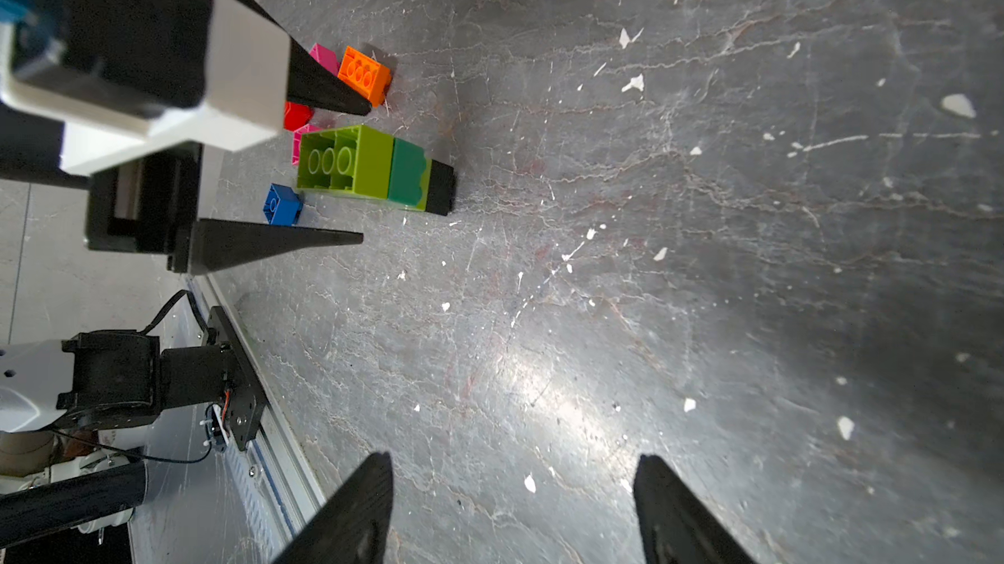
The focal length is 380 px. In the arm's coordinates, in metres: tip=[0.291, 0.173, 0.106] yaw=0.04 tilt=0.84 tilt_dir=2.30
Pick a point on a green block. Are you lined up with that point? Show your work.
Green block: pixel (409, 158)
Where the gripper would land if it went straight down: (646, 401)
Gap right in the picture ≈ -0.112 m
Gap up in the picture ≈ 0.119 m
Picture right, in the arm's axes = (cos(yaw), sin(yaw)) = (cos(0.04), sin(0.04)) = (0.999, 0.040)
Picture up, in the arm's axes = (-sin(yaw), cos(yaw)) = (-0.040, 0.999)
Move = gap right * picture right + gap up * picture up = -0.112 * (0.999, 0.040) + 0.119 * (-0.040, 0.999) = (-0.117, 0.114) m
New position = tip + move = (0.291, 0.173) + (-0.117, 0.114) = (0.174, 0.287) m
Distance to move = sqrt((-0.117)^2 + 0.114^2) = 0.163 m
Lined up (within 0.02 m)? 0.163 >= 0.02, so no
